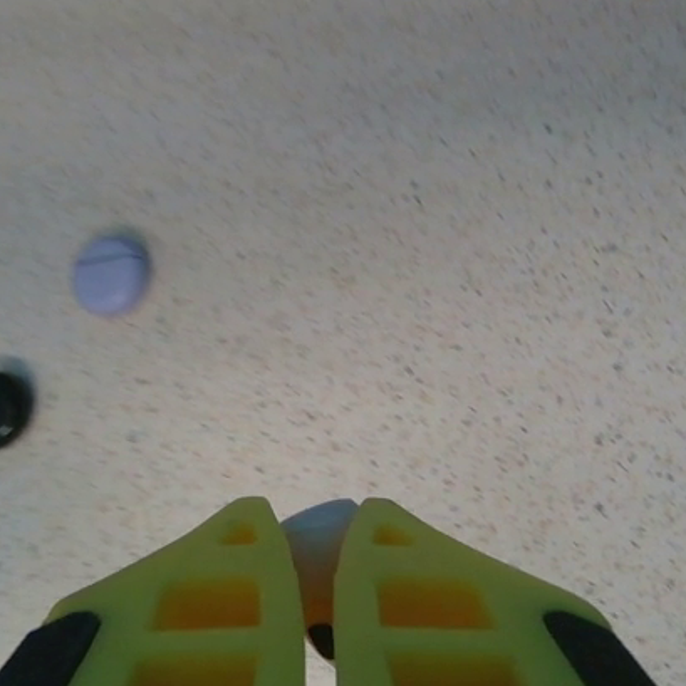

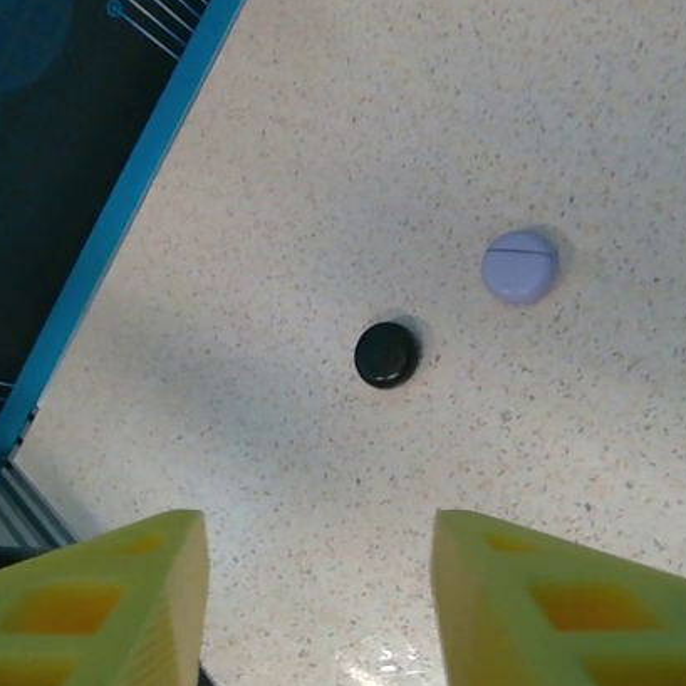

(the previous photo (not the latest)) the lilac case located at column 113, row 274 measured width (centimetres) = 4.9
